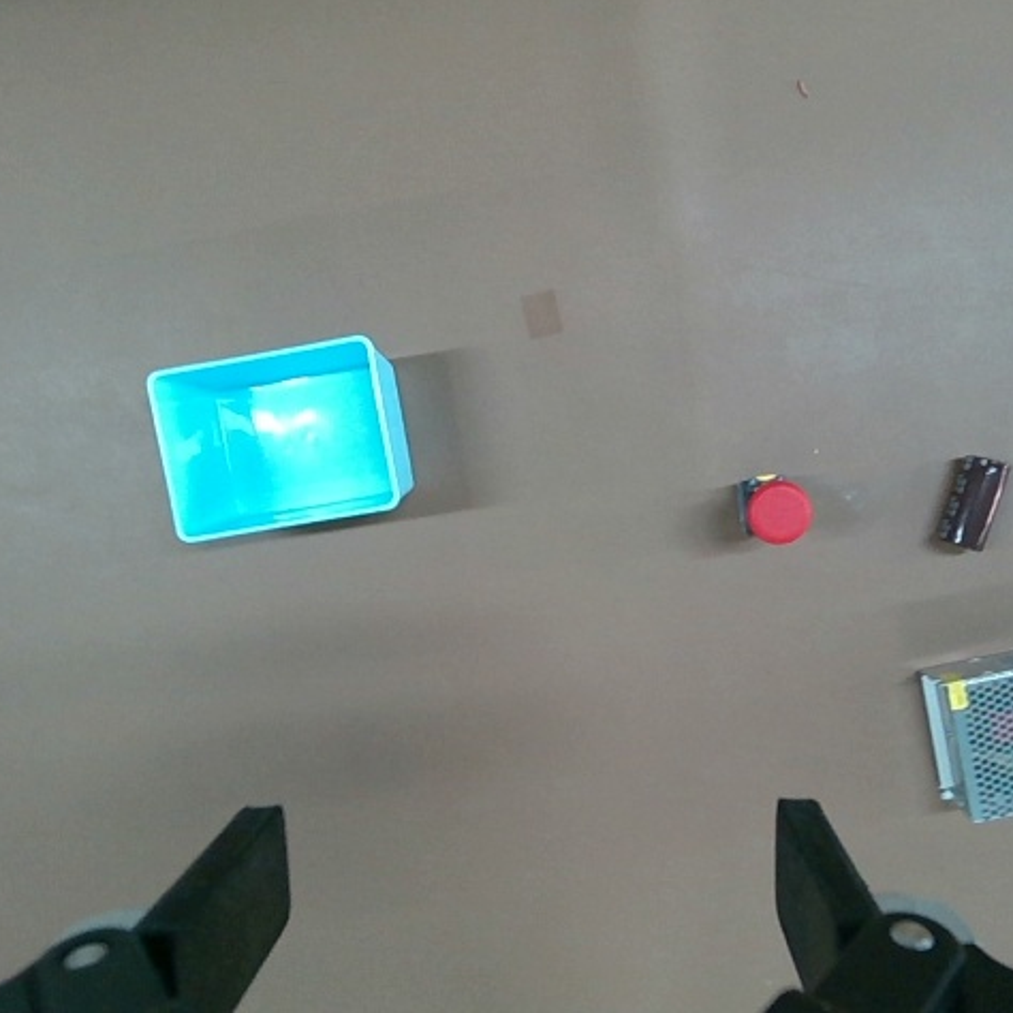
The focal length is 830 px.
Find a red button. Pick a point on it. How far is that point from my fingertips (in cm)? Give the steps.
Where the fingertips would meet: at (535, 822), depth ≈ 16.4 cm
Red button: at (778, 509), depth ≈ 49.7 cm
Forward = object depth − fingertip depth = 49.7 − 16.4 = 33.3 cm
Right of the fingertips ≈ 12.5 cm
Down from the fingertips ≈ -6.2 cm
Total distance = √(forward² + right² + down²) = √(33.3² + 12.5² + (-6.2)²) = 36.1 cm
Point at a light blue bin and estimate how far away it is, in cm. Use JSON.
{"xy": [278, 437], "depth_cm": 58.1}
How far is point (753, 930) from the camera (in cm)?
59.8
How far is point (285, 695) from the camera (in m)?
0.595
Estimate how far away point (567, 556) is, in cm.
58.1
